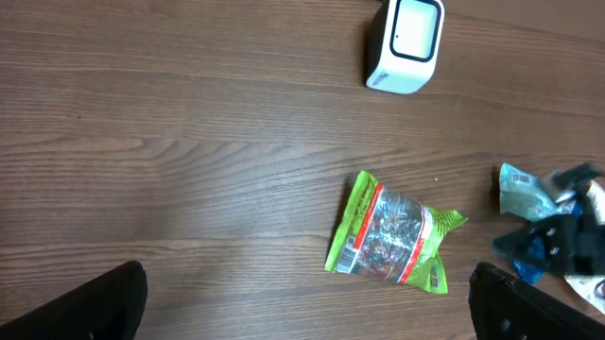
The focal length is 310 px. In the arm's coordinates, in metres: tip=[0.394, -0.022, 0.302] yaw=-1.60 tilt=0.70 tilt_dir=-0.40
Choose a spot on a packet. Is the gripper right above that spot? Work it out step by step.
Packet: pixel (391, 230)
Spot straight below the gripper: (230, 240)
Error right in the image ≈ 0.201 m
Error up in the image ≈ 0.014 m
Image right, in the arm's axes = (cos(yaw), sin(yaw)) = (cos(-1.60), sin(-1.60)) = (-0.029, -1.000)
Image up, in the arm's axes = (-sin(yaw), cos(yaw)) = (1.000, -0.029)
Move = error right * image right + error up * image up = 0.201 * (-0.029, -1.000) + 0.014 * (1.000, -0.029) = (0.008, -0.201) m
Target = tip + move = (0.394, -0.022) + (0.008, -0.201) = (0.402, -0.223) m
Distance to move = sqrt(0.008^2 + (-0.201)^2) = 0.201 m
Lined up (within 0.02 m)? 0.201 >= 0.02, so no
